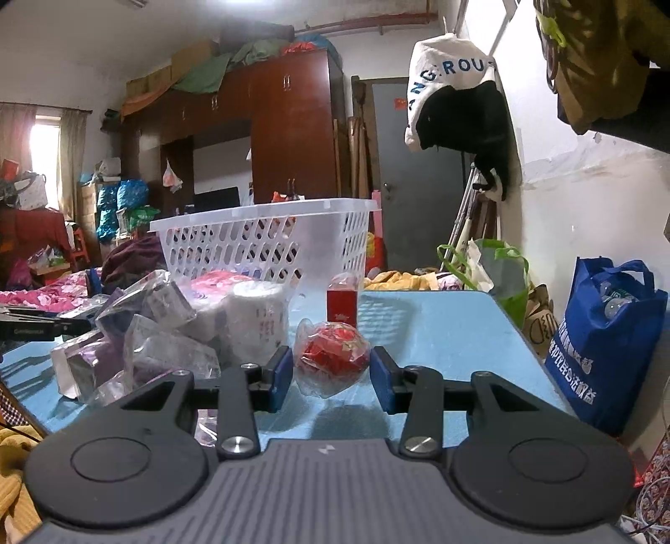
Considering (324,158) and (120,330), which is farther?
(324,158)

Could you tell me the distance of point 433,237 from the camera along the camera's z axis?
267.6 cm

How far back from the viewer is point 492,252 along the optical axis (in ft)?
2.610

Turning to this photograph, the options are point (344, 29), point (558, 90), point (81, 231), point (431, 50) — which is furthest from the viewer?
point (81, 231)

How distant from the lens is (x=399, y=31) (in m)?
2.422

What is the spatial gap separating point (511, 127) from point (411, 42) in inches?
86.72

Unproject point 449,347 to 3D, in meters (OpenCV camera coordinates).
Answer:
(0.101, 0.058, 0.249)

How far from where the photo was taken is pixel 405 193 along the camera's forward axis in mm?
2654

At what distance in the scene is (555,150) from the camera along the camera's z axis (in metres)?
0.726

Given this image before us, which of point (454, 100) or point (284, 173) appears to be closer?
point (454, 100)

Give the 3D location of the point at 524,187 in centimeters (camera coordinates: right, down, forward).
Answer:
(77.8, -37.4, 105.2)

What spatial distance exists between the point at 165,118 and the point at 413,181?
268.3 cm

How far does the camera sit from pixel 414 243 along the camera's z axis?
2724 mm

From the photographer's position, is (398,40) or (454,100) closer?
(454,100)

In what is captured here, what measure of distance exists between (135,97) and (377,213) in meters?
3.202

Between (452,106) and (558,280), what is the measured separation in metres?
0.862

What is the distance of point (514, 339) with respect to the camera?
24.8cm

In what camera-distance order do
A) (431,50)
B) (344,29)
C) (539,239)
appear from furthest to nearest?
(344,29)
(431,50)
(539,239)

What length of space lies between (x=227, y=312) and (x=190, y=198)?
362.4cm

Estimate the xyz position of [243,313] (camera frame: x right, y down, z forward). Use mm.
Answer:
(-56, 22, 195)

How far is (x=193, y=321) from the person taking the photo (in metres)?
0.189

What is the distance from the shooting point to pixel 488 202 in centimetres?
149.2

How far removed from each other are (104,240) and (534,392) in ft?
12.341
